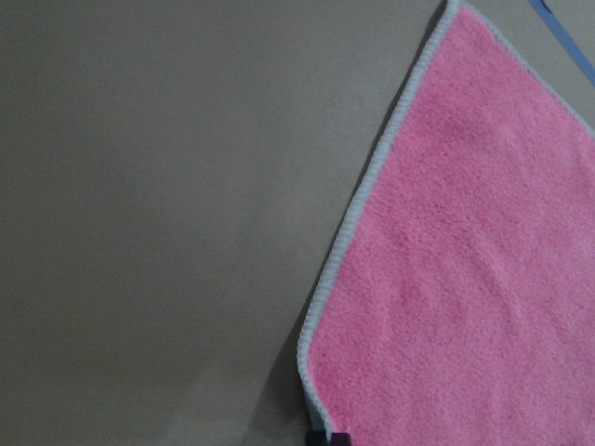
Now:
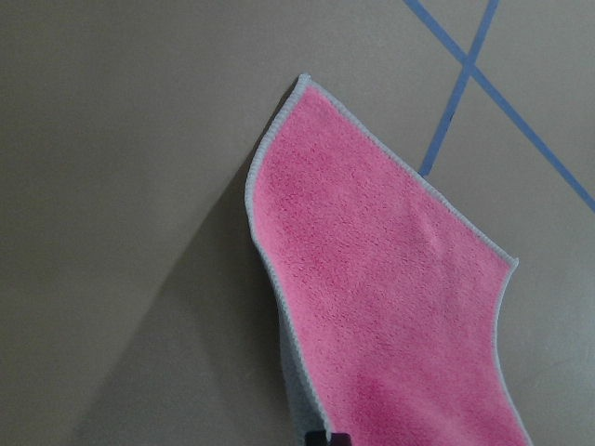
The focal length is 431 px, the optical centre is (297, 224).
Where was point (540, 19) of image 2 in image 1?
out of view
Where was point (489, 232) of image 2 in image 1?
out of view
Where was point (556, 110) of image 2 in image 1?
out of view
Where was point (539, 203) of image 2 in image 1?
out of view
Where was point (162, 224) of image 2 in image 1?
[257, 299]
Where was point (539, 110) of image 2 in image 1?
out of view
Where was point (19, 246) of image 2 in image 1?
[70, 320]
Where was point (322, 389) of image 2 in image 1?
out of view
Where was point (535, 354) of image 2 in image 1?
out of view
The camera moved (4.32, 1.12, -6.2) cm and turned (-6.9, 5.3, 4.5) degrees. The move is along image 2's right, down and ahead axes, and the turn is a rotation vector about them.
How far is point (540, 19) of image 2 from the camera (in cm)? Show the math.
Match in image 1: out of view, so can't triangulate
Depth by eye ≈ 39.4 cm
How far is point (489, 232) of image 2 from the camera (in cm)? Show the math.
Match in image 1: out of view, so can't triangulate
Depth by eye ≈ 36.5 cm
